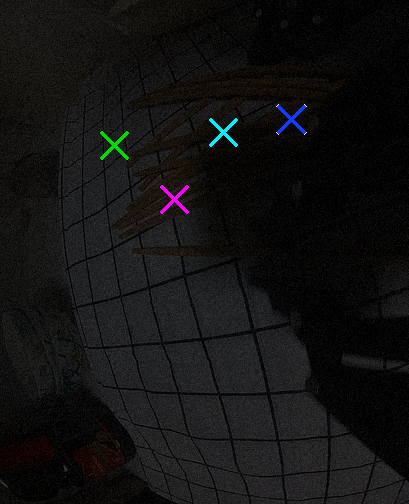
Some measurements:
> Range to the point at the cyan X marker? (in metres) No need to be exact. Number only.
0.14
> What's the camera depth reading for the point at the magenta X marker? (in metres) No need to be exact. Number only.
0.16
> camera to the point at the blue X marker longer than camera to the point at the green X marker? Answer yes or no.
No
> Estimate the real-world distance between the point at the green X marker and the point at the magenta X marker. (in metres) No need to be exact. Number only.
0.12
